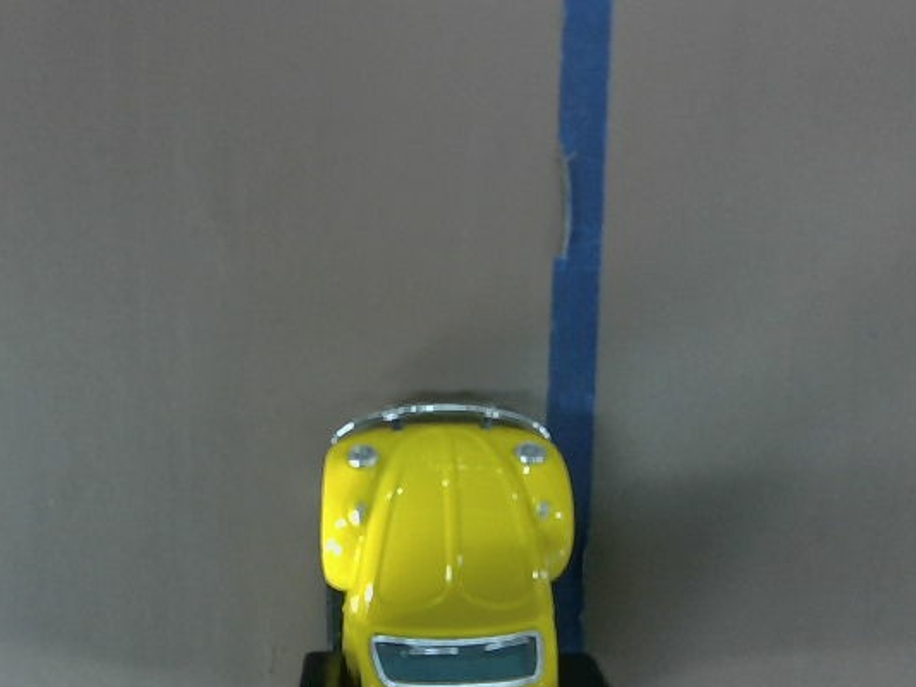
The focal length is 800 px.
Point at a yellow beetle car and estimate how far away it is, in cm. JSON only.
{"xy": [447, 497], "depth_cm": 14.1}
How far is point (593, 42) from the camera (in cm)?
15.9
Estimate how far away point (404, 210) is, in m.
0.161
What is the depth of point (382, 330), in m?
0.163
